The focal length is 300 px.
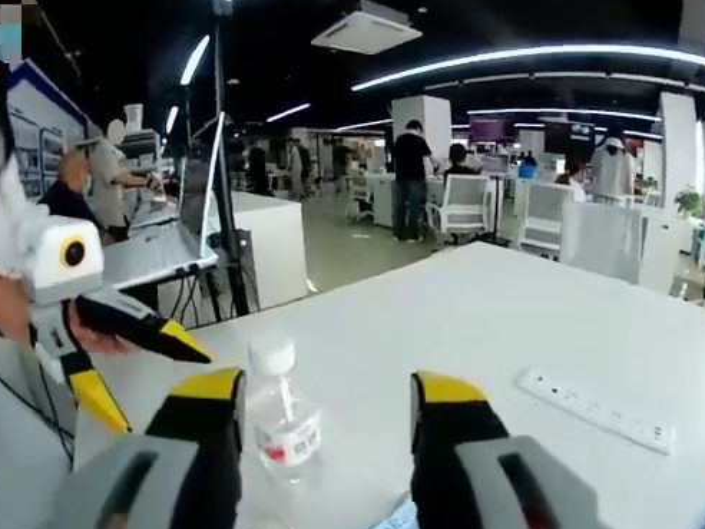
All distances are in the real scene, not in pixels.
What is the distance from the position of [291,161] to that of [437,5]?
148.84 inches

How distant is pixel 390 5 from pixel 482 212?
2.331m

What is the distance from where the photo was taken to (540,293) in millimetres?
620

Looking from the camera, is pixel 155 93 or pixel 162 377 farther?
pixel 155 93

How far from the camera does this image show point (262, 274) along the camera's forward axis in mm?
2034

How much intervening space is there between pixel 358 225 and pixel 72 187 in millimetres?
3913

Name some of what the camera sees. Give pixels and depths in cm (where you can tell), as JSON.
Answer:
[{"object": "white power strip", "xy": [595, 410]}, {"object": "worktop", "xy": [497, 324], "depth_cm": 51.9}, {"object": "water bottle", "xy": [283, 417]}]

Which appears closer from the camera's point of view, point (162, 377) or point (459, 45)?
point (162, 377)

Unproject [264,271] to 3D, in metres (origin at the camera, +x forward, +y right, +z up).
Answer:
(2.033, -0.610, -0.054)

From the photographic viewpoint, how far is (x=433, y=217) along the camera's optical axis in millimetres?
2908

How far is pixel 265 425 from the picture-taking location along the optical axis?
0.196 m

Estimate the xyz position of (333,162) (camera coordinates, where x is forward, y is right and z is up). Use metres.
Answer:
(5.403, -0.344, 1.902)

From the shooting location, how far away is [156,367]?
397 millimetres

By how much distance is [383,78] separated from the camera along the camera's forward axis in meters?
4.420

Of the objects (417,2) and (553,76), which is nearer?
(417,2)

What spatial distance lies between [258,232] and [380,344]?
1.609 meters

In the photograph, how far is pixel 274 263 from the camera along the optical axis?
2.055 m

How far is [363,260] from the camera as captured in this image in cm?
313.6
